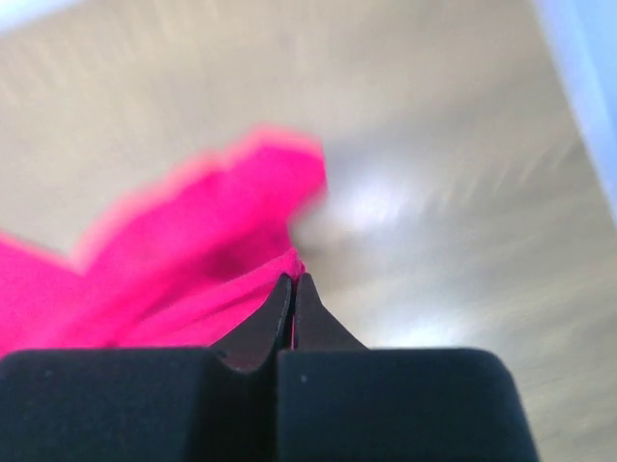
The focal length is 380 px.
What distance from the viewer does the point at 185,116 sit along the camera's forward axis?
320 mm

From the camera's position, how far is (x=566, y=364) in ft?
1.000

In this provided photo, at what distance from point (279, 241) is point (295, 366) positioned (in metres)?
0.278

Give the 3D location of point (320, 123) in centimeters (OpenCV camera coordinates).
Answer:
(1.0, -8.8, 31.4)

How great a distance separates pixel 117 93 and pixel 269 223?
17.2 cm

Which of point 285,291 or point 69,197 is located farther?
point 69,197

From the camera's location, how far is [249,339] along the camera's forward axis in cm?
8.5

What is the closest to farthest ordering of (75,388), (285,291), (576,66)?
(75,388)
(285,291)
(576,66)

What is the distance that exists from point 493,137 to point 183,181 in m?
0.256

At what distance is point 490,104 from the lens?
307 millimetres

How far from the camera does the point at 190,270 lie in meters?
0.314

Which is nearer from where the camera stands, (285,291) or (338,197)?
(285,291)

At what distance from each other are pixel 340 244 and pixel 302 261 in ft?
0.114

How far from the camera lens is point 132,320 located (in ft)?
1.051

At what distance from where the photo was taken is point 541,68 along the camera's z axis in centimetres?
30.5

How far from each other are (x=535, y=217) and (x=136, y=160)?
1.091 ft

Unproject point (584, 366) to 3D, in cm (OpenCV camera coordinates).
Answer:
(22.3, 11.0, 30.4)

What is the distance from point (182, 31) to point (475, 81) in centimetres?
24.6

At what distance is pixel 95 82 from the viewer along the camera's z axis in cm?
32.4

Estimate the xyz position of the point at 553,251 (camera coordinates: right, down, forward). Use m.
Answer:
(0.198, 0.017, 0.305)

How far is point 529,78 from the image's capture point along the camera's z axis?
30.5 cm

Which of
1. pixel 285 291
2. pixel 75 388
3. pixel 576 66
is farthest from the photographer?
pixel 576 66

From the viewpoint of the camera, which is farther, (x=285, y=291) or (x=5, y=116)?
(x=5, y=116)
